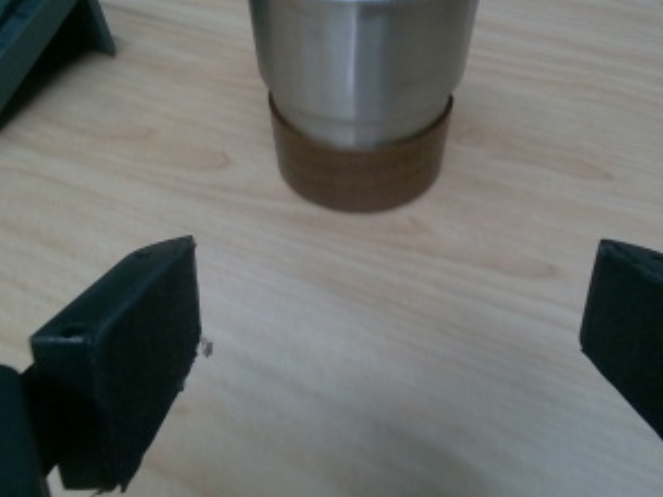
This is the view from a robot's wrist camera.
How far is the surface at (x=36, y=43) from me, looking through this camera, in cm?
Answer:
22.0
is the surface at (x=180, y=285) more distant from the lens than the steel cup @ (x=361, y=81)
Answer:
No
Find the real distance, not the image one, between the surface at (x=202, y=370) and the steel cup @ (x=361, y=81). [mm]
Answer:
97
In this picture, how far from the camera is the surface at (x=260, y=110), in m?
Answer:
0.226
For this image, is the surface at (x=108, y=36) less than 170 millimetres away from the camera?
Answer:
No
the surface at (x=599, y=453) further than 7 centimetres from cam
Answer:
Yes
